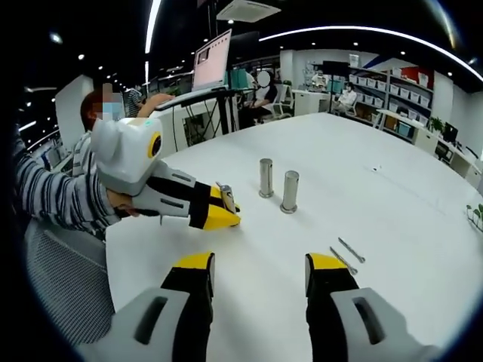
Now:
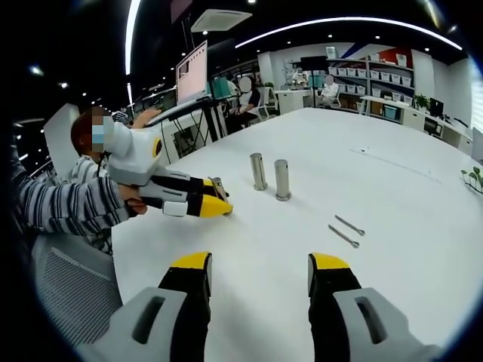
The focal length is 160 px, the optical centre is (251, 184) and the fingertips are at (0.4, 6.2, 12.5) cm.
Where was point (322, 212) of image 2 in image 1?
[326, 231]
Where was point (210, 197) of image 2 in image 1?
[216, 207]
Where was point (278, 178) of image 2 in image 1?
[286, 189]
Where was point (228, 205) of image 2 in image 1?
[236, 218]
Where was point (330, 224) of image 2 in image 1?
[332, 246]
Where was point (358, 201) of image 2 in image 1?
[363, 225]
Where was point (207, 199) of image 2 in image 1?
[214, 211]
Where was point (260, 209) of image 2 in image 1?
[265, 219]
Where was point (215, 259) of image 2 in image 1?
[217, 261]
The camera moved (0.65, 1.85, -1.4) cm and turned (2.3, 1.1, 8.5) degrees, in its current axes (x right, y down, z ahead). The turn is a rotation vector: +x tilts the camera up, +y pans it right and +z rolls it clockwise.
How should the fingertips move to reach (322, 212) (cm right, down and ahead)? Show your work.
In image 1: (326, 231)
Lens distortion: too large to triangulate
Estimated depth ~ 21.6 cm
Right of the camera ~ 10.4 cm
Down from the camera ~ 4.1 cm
Offset = (right, down, depth) - fingertips = (10.4, 4.1, 21.6) - (0.4, 6.2, 12.5) = (10.0, -2.1, 9.1) cm
Is that point where the fingertips would close? no
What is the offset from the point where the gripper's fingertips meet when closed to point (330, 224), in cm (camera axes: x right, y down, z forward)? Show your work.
In image 1: (332, 246)
Lens distortion: too large to triangulate
Estimated depth ~ 19.5 cm
Right of the camera ~ 10.8 cm
Down from the camera ~ 5.4 cm
Offset = (right, down, depth) - fingertips = (10.8, 5.4, 19.5) - (0.4, 6.2, 12.5) = (10.4, -0.8, 7.0) cm
Is that point where the fingertips would close? no
